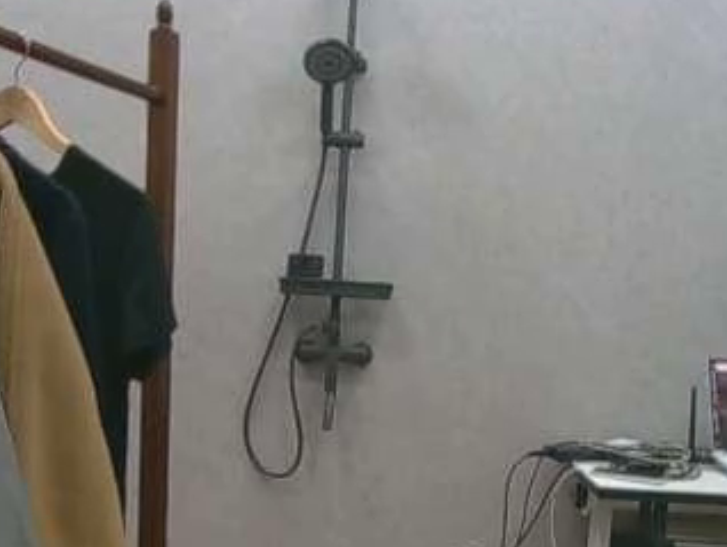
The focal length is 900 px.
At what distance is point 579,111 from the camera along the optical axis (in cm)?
233.0

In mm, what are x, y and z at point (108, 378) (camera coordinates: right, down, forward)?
(-300, 125, 1052)

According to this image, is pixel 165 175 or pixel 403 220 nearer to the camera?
pixel 165 175

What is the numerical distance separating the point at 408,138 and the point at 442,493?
91.4cm

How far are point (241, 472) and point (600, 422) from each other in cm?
94.3

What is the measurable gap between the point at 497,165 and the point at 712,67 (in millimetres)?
589

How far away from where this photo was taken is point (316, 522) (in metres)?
2.308

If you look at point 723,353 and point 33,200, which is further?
point 723,353

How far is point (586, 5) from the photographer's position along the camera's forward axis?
7.667 ft

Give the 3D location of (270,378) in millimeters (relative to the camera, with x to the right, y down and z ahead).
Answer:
(-239, 275, 2318)

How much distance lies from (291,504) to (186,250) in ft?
2.326

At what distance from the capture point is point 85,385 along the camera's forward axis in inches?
35.36

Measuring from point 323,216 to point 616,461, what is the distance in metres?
0.936

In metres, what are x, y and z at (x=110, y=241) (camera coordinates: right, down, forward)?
(-0.308, -0.037, 1.110)

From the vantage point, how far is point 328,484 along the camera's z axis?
2311 millimetres

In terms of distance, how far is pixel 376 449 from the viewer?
231.3cm

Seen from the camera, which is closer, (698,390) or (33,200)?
(33,200)

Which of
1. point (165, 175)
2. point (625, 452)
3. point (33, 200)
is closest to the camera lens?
point (33, 200)

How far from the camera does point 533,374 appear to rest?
2.314 meters

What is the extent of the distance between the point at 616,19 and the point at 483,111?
15.66 inches

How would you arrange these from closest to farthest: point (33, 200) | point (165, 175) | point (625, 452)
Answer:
1. point (33, 200)
2. point (165, 175)
3. point (625, 452)

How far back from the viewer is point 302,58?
2.139m

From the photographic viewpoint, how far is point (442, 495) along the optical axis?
230.8cm
